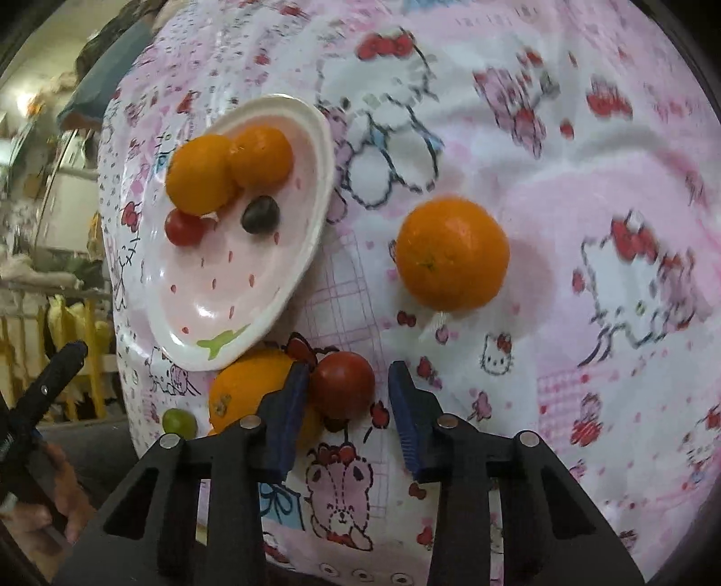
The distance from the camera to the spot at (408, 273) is 96 millimetres.
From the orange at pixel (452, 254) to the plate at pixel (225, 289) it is 152 millimetres.
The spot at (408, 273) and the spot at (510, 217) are 54 millimetres apart.
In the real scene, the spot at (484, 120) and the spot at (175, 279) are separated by 244 millimetres, point to point.
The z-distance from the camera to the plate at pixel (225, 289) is 178 millimetres.
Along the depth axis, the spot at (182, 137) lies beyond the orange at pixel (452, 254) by 142 millimetres.
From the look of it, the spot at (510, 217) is 100 millimetres from the camera.
